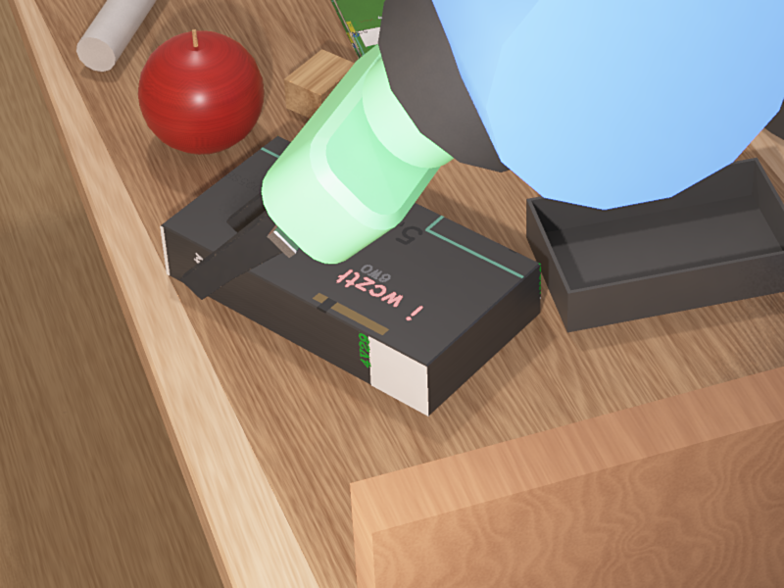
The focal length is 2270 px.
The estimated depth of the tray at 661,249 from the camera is 1.22 metres.
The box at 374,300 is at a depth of 1.15 metres.
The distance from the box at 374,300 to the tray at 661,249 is 0.17 metres.
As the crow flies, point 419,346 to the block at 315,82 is 0.25 metres.
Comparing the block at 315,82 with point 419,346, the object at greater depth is the block at 315,82.
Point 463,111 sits 0.80 metres from the camera.
